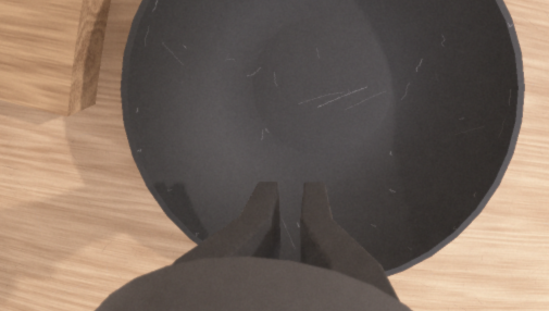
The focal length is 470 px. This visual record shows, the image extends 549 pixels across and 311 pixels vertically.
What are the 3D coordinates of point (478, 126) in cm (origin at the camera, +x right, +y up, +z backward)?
(8.8, 1.2, -19.0)

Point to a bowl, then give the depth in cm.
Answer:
[325,74], 21.2 cm

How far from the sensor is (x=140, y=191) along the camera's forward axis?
243 millimetres

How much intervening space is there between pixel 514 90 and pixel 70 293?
0.269 m

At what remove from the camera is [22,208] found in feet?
0.832

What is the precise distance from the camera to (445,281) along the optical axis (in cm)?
24.3

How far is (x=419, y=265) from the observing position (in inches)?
9.50

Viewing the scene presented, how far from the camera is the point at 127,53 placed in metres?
0.176

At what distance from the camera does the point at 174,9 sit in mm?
185

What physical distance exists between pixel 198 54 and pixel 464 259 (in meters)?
0.174

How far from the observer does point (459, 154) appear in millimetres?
198

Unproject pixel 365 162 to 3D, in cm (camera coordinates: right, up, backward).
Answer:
(4.4, -0.3, -22.2)

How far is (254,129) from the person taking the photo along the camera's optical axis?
0.730 feet
